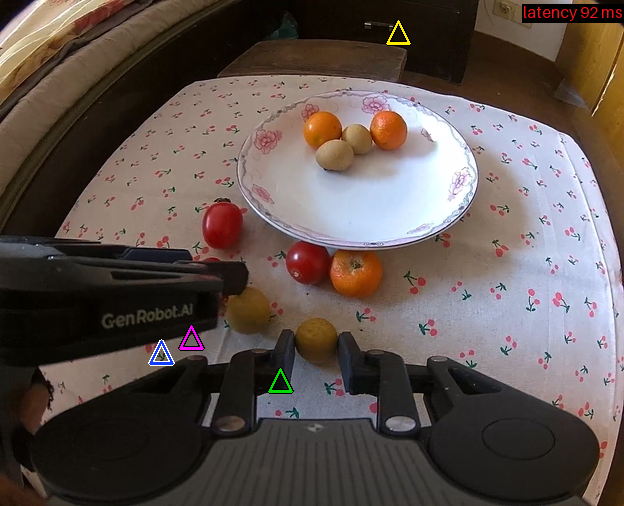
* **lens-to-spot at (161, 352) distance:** 18.0 centimetres
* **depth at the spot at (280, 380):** 9.4 centimetres
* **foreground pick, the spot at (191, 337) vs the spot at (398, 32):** The spot at (191, 337)
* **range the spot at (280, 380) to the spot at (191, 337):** 11.6 centimetres
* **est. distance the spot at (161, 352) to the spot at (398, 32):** 94.8 centimetres
